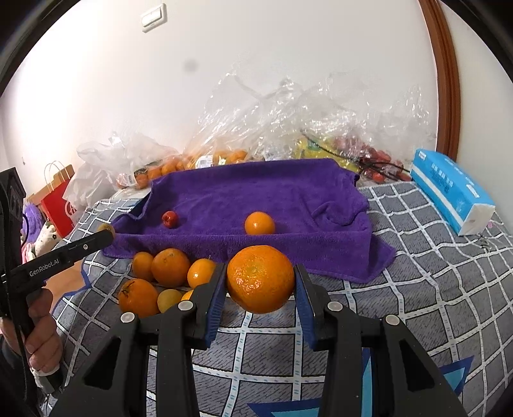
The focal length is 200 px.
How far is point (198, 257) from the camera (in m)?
0.20
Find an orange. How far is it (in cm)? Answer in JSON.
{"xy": [260, 278], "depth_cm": 10.0}
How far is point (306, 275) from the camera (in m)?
0.10
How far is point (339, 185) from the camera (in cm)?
25.9
